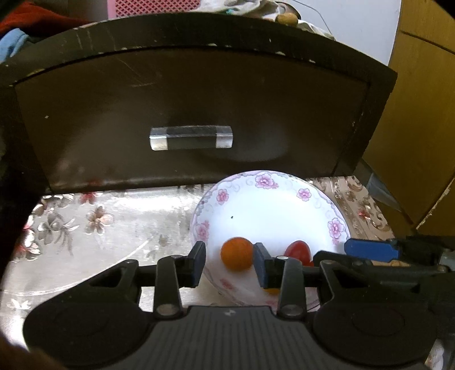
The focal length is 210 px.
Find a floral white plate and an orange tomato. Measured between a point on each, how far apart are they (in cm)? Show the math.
Floral white plate: at (273, 208), depth ≈ 27.3 cm
Orange tomato: at (237, 249), depth ≈ 20.2 cm
Difference across the image ≈ 6.2 cm
Depth difference = 27.3 - 20.2 = 7.1 cm
Straight-line distance = √(difference across the image² + depth difference²) = √(6.2² + 7.1²) = 9.4 cm
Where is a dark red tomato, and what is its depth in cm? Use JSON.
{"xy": [297, 249], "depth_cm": 20.7}
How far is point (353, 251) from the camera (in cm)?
17.7
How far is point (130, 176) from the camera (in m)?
0.259
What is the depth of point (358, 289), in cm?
6.3
